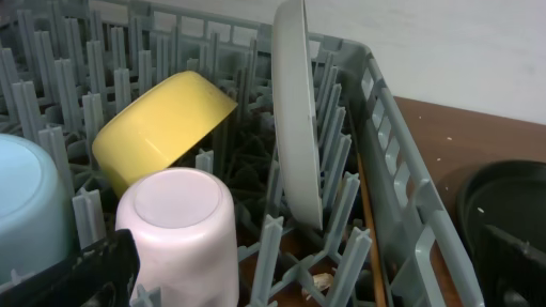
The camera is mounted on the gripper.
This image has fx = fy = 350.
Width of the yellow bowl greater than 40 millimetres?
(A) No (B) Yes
B
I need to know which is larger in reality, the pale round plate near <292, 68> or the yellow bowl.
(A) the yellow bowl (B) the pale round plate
B
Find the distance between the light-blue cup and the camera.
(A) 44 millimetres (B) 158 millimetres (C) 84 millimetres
B
